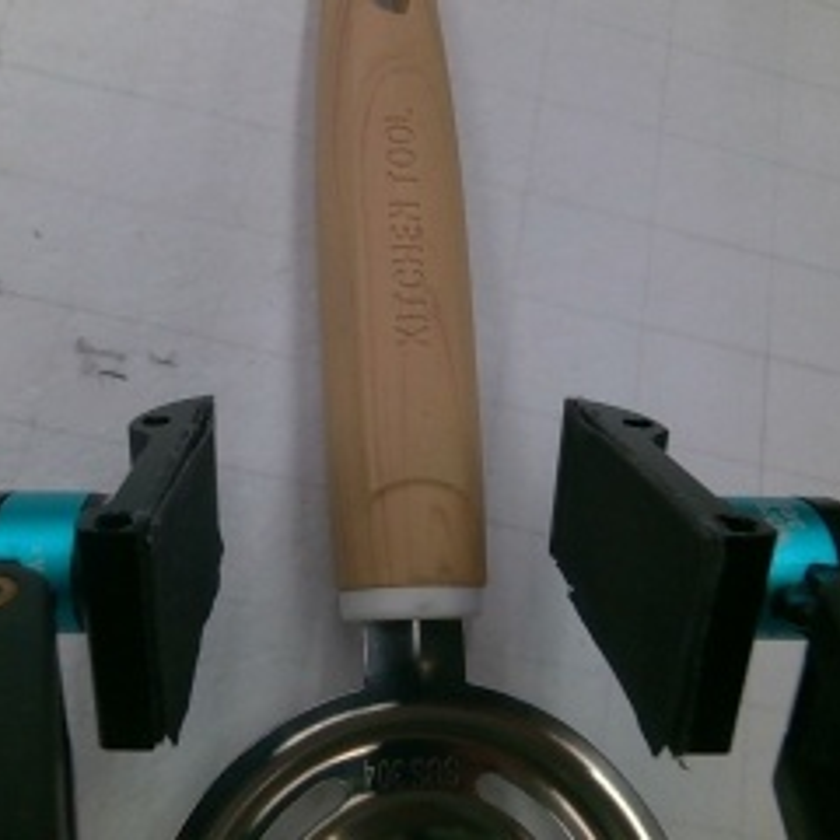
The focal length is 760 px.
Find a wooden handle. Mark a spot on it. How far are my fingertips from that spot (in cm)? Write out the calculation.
Where the fingertips would meet: pixel (380, 470), depth ≈ 11.4 cm
Wooden handle: pixel (393, 253), depth ≈ 10.7 cm
Forward = object depth - fingertip depth = 10.7 - 11.4 = -0.7 cm
Right of the fingertips ≈ 0.1 cm
Down from the fingertips ≈ -3.1 cm
Straight-line distance = sqrt(forward^2 + right^2 + down^2) = sqrt((-0.7)^2 + 0.1^2 + (-3.1)^2) = 3.2 cm
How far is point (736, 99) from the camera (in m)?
0.14
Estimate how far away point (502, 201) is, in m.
0.13
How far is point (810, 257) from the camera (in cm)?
13.9
